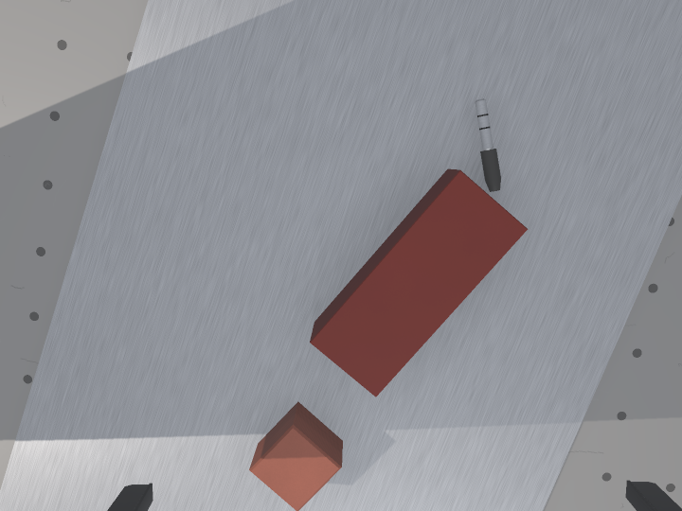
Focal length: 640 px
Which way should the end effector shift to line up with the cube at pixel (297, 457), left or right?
left
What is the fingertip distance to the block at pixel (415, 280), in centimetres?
22 cm
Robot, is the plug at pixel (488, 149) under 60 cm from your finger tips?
yes
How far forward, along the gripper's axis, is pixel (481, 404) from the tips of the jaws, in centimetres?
26 cm
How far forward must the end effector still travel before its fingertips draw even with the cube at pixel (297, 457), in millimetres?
225 mm
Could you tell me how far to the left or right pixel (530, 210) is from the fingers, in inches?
4 in right
